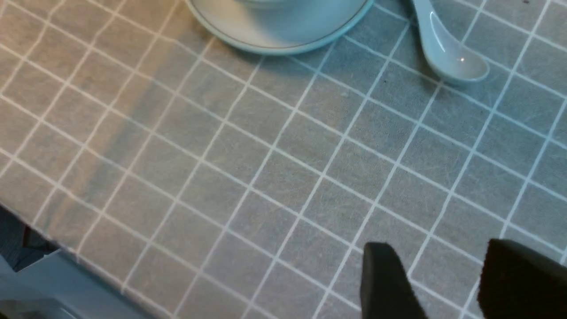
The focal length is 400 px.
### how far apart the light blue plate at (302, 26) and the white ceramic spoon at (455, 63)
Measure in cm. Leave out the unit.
13.3

